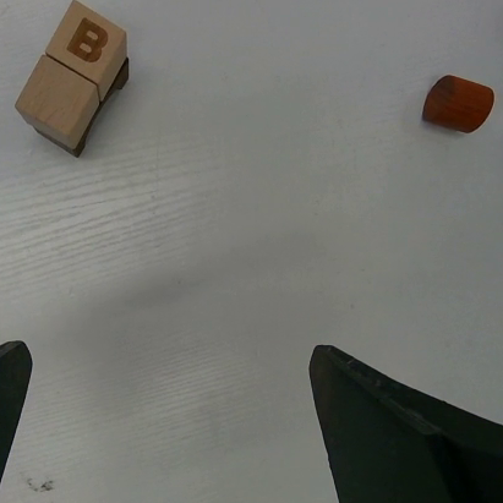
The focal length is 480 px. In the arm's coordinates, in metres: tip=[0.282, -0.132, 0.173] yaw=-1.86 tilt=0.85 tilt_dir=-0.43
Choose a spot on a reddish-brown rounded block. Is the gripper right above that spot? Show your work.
Reddish-brown rounded block: at (458, 104)
Where the gripper would land: (141, 315)
Gap right in the image ~ 0.193 m
Gap up in the image ~ 0.131 m
Image right, in the arm's axes = (cos(yaw), sin(yaw)) = (cos(-1.86), sin(-1.86)) = (-0.285, -0.958)
Image up, in the arm's axes = (-sin(yaw), cos(yaw)) = (0.958, -0.285)
Move = gap right * image right + gap up * image up = 0.193 * (-0.285, -0.958) + 0.131 * (0.958, -0.285) = (0.070, -0.222) m
New position = tip + move = (0.282, -0.132) + (0.070, -0.222) = (0.352, -0.354) m
Length of the move = sqrt(0.070**2 + (-0.222)**2) = 0.233 m
Lined up (within 0.02 m)? 0.233 >= 0.02, so no
